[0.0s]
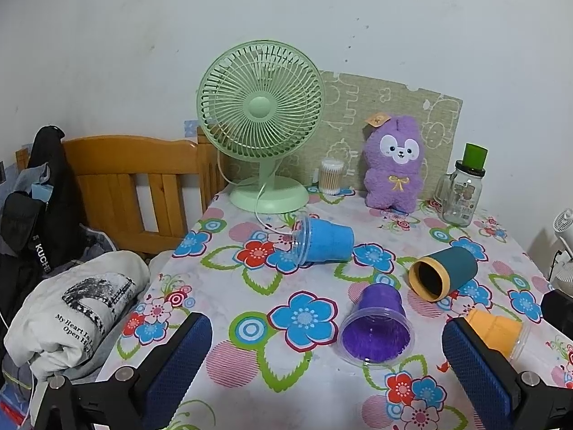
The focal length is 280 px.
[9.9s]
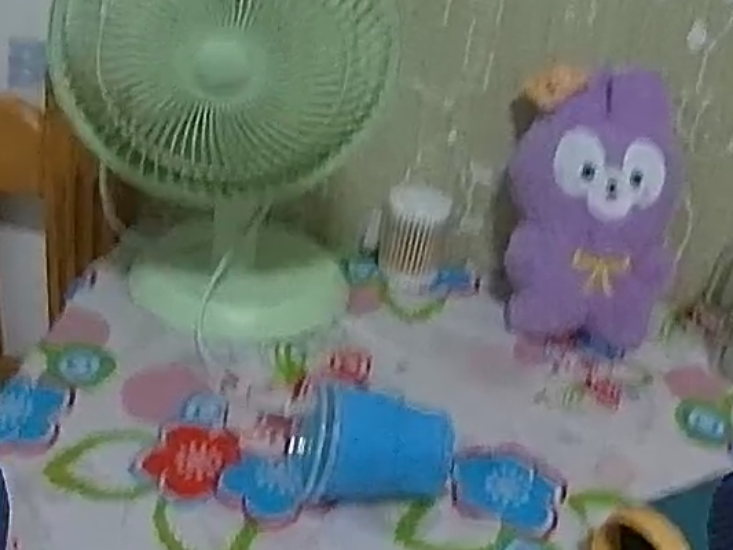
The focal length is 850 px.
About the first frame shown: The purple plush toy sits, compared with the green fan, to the right in the photo.
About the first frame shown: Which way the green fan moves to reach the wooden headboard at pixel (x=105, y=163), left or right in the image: left.
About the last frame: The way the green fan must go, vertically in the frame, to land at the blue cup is down.
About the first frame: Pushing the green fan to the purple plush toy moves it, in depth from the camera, farther
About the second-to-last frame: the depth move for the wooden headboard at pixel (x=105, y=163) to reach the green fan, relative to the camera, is closer
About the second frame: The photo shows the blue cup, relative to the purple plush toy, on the left.
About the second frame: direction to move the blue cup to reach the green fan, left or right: left
